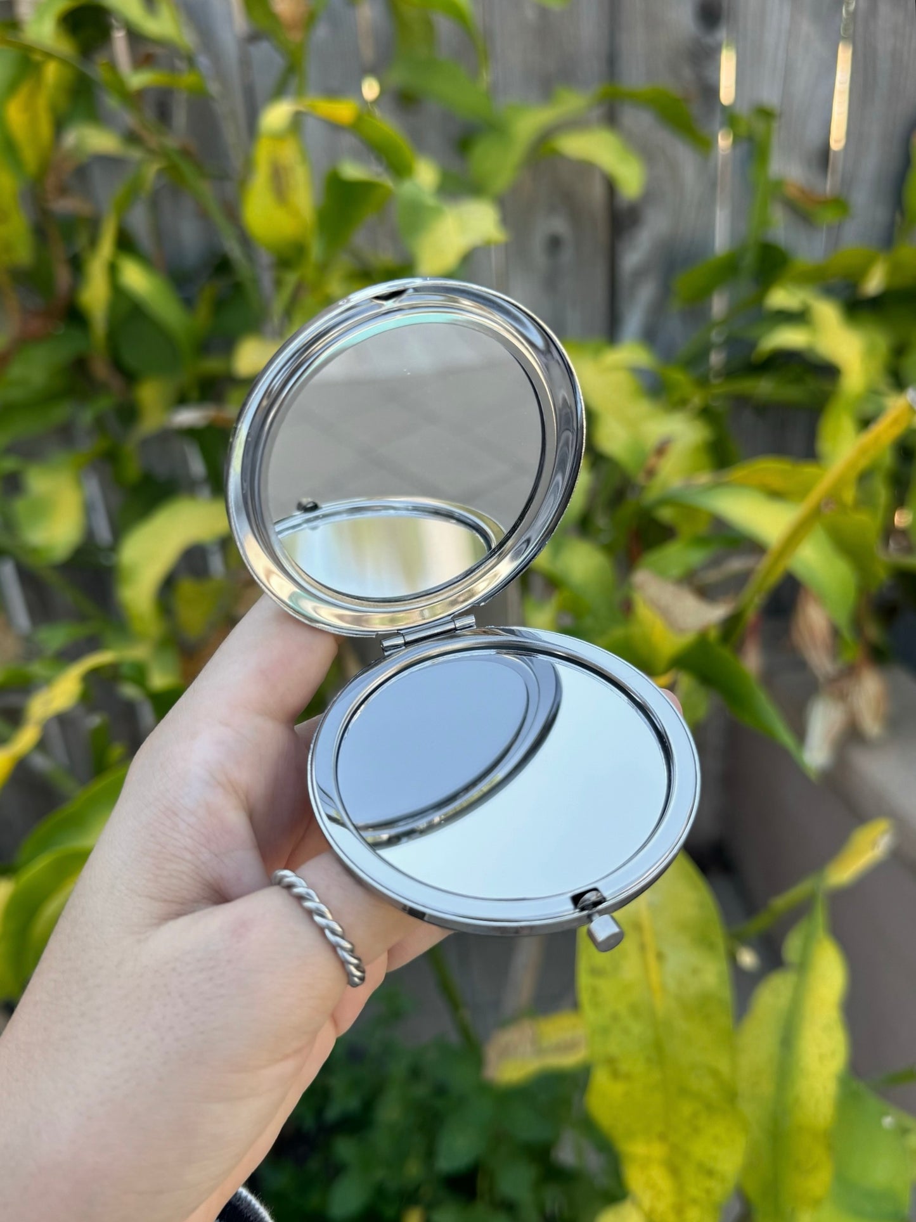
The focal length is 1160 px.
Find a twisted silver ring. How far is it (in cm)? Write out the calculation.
Position in the image: (323, 924)
Endpoints: (284, 870), (363, 979)
Size in the image = sqrt((363 - 284)^2 + (979 - 870)^2) = 135 px
True size ≈ 2.0 cm
Distance from the camera = focal length * true size / size in the image = 1160 * 2.0 / 135 = 17.2 cm
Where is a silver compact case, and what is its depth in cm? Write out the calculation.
Position in the image: (407, 568)
Endpoints: (354, 295), (549, 930)
Size in the image = sqrt((549 - 354)^2 + (930 - 295)^2) = 664 px
True size ≈ 12.0 cm
Distance from the camera = focal length * true size / size in the image = 1160 * 12.0 / 664 = 21.0 cm
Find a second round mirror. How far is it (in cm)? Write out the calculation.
Position in the image: (402, 457)
Endpoints: (302, 570), (503, 345)
Size in the image = sqrt((503 - 302)^2 + (570 - 345)^2) = 302 px
True size ≈ 5.8 cm
Distance from the camera = focal length * true size / size in the image = 1160 * 5.8 / 302 = 22.3 cm
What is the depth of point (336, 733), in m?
0.201
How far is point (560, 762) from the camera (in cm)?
20.2
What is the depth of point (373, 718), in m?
0.208
